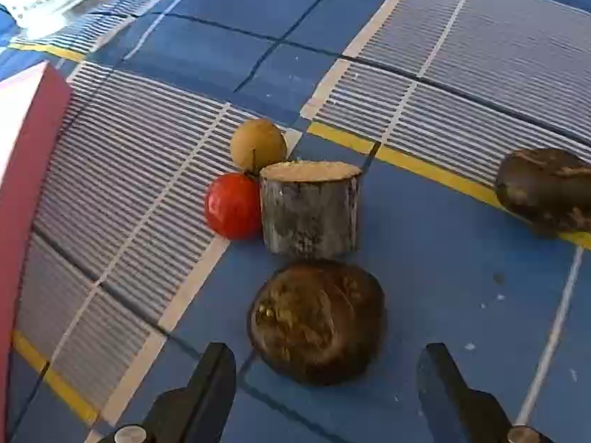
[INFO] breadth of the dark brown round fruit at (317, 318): 4.3 centimeters
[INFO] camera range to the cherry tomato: 15.9 centimeters
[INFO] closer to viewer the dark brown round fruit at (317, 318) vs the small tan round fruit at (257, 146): the dark brown round fruit
